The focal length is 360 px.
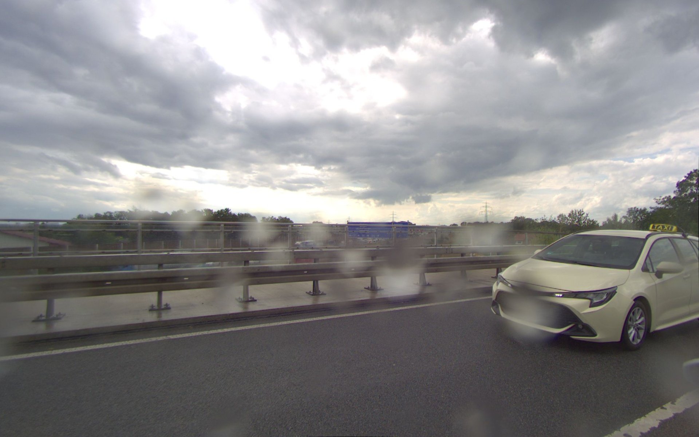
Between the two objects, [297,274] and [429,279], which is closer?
[297,274]

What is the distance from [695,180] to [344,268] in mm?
77469

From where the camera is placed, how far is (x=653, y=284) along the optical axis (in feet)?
15.7

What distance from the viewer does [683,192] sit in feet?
197

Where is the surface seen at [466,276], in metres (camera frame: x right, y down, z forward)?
(2.83, 1.31, 8.85)

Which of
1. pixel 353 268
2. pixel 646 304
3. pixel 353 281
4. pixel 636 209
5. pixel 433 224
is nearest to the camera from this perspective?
pixel 646 304

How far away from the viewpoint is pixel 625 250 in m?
5.11

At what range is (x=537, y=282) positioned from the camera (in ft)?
18.6

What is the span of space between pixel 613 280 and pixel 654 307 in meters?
0.52

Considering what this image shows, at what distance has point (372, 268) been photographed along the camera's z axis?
720 cm

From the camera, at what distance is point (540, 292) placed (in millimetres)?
5498

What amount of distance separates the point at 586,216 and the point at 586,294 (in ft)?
261

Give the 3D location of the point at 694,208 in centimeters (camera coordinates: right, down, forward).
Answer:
(5743, -206, 6016)

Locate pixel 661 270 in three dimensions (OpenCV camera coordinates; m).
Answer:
(4.35, 0.66, 5.04)

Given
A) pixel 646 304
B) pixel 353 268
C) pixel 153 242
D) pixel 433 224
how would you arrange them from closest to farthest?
pixel 646 304
pixel 353 268
pixel 153 242
pixel 433 224

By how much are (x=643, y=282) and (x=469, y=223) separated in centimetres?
876

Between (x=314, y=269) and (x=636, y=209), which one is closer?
(x=314, y=269)

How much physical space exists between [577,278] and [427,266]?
3175 mm

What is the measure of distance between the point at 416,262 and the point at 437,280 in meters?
0.74

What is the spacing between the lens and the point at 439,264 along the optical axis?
8.10 metres

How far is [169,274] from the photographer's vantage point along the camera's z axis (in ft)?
17.8

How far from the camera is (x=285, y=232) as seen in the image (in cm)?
982

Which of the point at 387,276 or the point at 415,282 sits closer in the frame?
the point at 415,282
